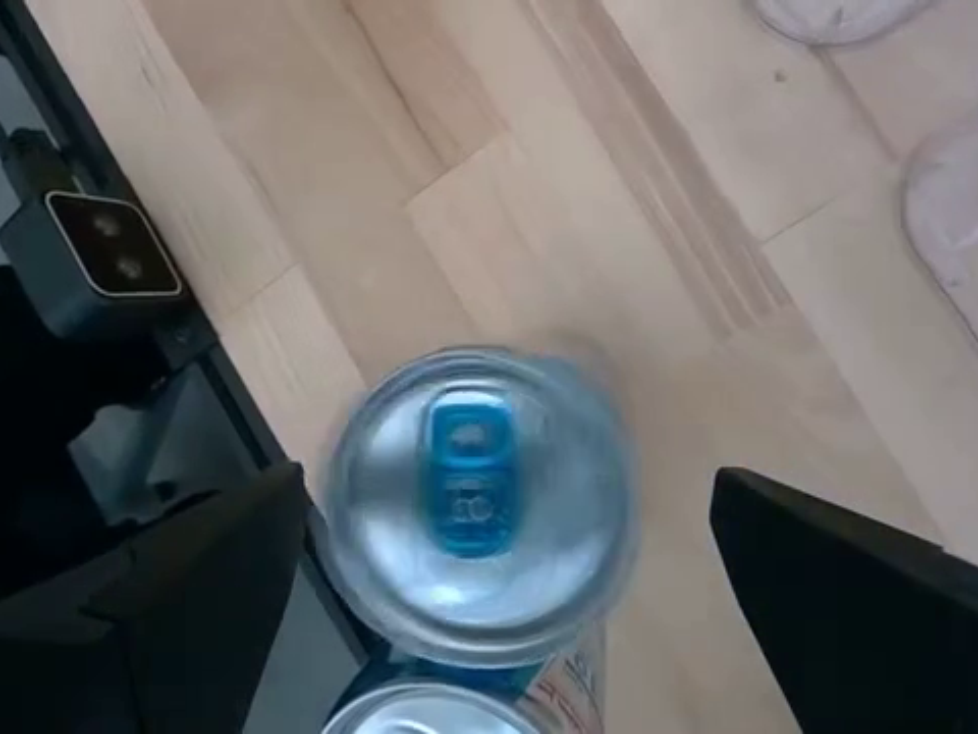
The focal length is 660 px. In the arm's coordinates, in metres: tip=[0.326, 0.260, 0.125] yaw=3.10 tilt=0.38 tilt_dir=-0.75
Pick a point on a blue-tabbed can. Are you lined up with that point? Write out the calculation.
Blue-tabbed can: pixel (477, 500)
Spot straight below the gripper: (527, 463)
Gap right in the image ≈ -0.009 m
Gap up in the image ≈ -0.007 m
Image right, in the arm's axes = (cos(yaw), sin(yaw)) = (cos(3.10), sin(3.10)) = (-0.999, 0.042)
Image up, in the arm's axes = (-sin(yaw), cos(yaw)) = (-0.042, -0.999)
Move = gap right × image right + gap up × image up = -0.009 × (-0.999, 0.042) + (-0.007) × (-0.042, -0.999) = (0.009, 0.007) m
Target = tip + move = (0.326, 0.260) + (0.009, 0.007) = (0.335, 0.267) m
Length of the move = √(0.009² + 0.007²) = 0.011 m
Lined up (within 0.02 m)? 0.011 < 0.02, so yes
